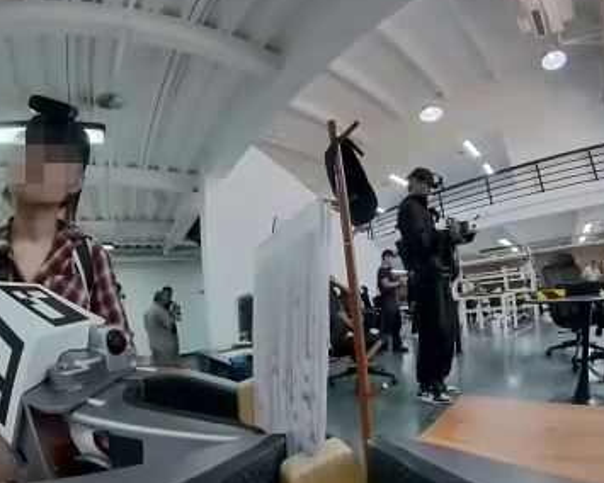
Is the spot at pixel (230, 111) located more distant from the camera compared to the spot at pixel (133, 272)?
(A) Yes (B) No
(B) No
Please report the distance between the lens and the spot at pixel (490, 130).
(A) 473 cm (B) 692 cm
(A) 473 cm
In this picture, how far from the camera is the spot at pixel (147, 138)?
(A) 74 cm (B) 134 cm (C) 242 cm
(C) 242 cm
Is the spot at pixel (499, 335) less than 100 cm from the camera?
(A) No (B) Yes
(A) No
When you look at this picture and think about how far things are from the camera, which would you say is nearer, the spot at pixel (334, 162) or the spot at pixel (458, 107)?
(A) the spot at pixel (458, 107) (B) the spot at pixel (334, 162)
(B) the spot at pixel (334, 162)
